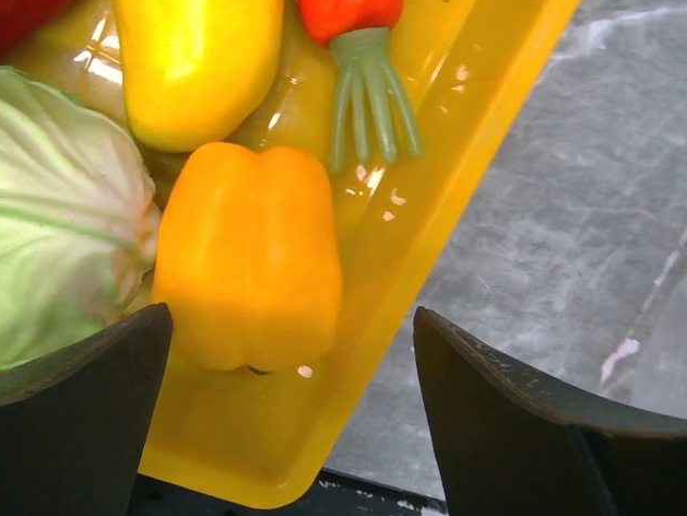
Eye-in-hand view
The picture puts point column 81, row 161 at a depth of 13.2cm.
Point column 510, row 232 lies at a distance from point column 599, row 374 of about 11.2cm.
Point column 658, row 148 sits 26.3cm from the camera.
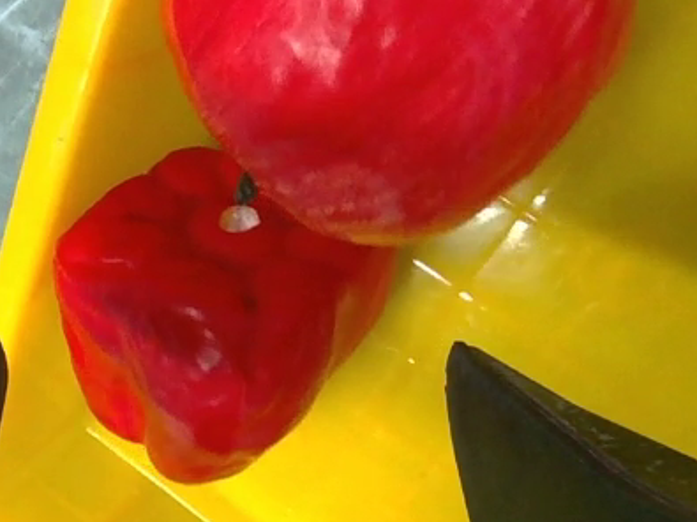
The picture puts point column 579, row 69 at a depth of 11.7cm.
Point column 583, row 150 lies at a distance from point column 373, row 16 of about 8.9cm.
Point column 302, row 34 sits 10.8cm from the camera.
